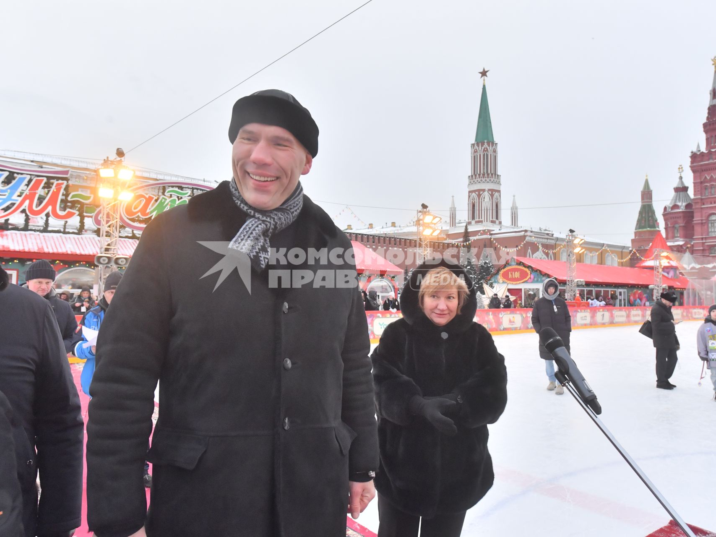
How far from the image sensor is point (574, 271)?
23627mm

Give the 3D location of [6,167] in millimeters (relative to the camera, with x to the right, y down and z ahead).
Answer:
(-11047, -3170, 14786)

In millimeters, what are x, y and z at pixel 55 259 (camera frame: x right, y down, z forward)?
(-9153, -261, 14266)

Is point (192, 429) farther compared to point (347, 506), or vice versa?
point (347, 506)

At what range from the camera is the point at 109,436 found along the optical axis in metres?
1.01

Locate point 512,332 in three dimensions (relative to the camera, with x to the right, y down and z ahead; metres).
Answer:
(4.95, 2.05, 15.19)

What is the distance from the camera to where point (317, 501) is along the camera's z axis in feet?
3.87

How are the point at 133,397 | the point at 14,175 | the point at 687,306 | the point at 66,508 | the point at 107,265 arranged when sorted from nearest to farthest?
the point at 133,397 < the point at 66,508 < the point at 107,265 < the point at 14,175 < the point at 687,306

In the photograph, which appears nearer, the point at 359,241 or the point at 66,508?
the point at 66,508

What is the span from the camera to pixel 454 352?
6.67ft

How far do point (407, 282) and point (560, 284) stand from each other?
85.4 feet

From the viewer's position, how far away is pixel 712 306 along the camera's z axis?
6247 millimetres

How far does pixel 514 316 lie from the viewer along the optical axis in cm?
1536

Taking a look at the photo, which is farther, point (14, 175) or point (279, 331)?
point (14, 175)

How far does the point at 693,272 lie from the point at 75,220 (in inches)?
1144

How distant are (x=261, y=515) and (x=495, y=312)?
14.5 meters

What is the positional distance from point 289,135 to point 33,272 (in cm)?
387

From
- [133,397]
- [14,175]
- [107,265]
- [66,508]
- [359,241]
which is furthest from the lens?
[359,241]

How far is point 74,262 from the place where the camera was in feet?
48.3

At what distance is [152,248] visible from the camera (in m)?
1.13

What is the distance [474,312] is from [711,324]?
5.92m

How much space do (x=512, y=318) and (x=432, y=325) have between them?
14.1 m

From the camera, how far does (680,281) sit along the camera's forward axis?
31.2 meters
